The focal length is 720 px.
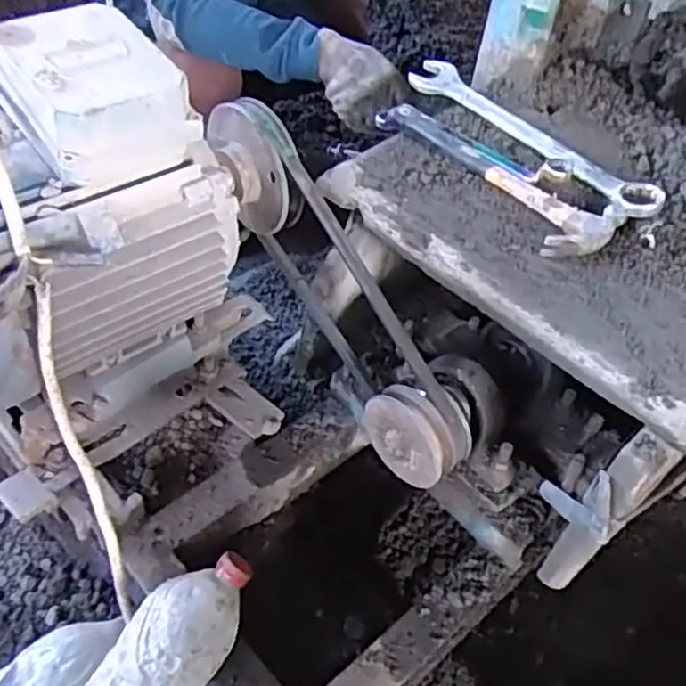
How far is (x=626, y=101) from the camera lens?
0.823 meters

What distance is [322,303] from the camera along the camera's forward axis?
2.671 feet

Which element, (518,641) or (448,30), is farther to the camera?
(448,30)

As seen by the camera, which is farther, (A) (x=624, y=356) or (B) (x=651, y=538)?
(B) (x=651, y=538)

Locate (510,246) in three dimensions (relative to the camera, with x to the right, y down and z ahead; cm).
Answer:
(16.2, -9.3, 69.1)

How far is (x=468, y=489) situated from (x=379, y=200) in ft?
1.016

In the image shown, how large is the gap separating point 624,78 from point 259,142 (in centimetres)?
45.8

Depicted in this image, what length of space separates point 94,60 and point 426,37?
1.318m

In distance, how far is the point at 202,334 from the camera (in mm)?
723

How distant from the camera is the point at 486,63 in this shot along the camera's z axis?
866 millimetres

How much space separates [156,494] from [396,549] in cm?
33.6

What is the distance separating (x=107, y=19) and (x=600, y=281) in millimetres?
478

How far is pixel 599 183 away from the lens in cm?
71.4

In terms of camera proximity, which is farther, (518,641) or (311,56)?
(311,56)

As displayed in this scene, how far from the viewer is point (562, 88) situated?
2.706 ft

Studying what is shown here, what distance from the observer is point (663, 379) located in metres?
0.590

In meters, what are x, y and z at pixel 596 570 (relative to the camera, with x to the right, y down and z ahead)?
(0.326, 0.293, 0.923)

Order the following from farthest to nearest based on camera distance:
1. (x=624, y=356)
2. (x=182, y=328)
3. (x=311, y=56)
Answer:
1. (x=311, y=56)
2. (x=182, y=328)
3. (x=624, y=356)

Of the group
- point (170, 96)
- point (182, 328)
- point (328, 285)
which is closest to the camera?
point (170, 96)

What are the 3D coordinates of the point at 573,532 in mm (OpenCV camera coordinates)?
(209, 172, 651)

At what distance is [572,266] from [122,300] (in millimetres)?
407

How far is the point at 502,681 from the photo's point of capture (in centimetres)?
81.4

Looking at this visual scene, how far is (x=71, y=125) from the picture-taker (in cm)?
50.8
